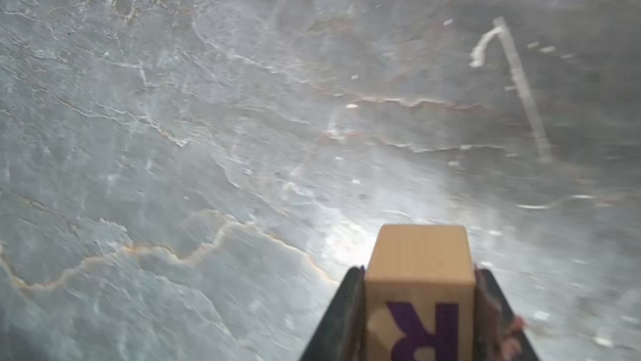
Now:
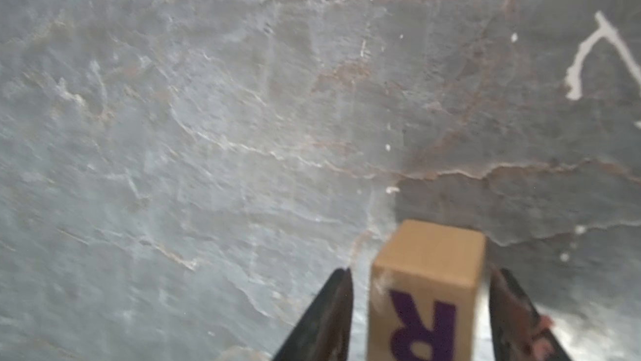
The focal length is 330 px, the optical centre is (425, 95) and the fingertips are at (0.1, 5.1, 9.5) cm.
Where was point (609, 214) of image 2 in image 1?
[482, 140]
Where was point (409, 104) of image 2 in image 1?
[374, 51]
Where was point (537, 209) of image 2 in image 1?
[441, 131]
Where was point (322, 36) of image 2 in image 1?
out of view
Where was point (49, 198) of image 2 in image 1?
[58, 74]
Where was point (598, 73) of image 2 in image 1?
[492, 53]
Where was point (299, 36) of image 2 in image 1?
out of view
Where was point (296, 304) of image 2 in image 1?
[263, 180]
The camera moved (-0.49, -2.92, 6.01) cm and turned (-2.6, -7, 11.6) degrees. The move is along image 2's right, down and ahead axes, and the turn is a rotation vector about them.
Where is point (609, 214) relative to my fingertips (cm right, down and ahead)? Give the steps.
In image 1: (482, 140)
Lens distortion: small
Without the rotation = (482, 140) rotated by (2.6, 7, -11.6) degrees = (531, 109)
Shift in y = 109 - 214 = -105 px
Pixels from centre = 109 - 95 = 14 px
Depth = (focal length × move down - pixels from centre × move ahead) / shift = (330 × (-2.92) - 14 × 6.01) / (-105) = (-963.6 - 84.14) / (-105) = -1047.74 / (-105) = 10.0 cm
Right of the camera ≈ 5.6 cm
Down from the camera ≈ 3.4 cm
Offset = (right, down, depth) - fingertips = (5.6, 3.4, 10.0) - (0.1, 5.1, 9.5) = (5.5, -1.7, 0.5) cm
Between the fingers? no
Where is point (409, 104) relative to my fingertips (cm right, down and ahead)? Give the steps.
In image 1: (374, 51)
Lens distortion: small, but non-square pixels can throw off triangulation
Depth by eye ≈ 11.8 cm
Right of the camera = (x - centre x) × depth / focal length = (409 - 425) × 11.8 / 330 = -0.6 cm
Down from the camera = (y - centre y) × depth / focal length = (104 - 95) × 11.8 / 330 = 0.3 cm
Offset = (right, down, depth) - fingertips = (-0.6, 0.3, 11.8) - (0.1, 5.1, 9.5) = (-0.7, -4.8, 2.3) cm
Between the fingers? no
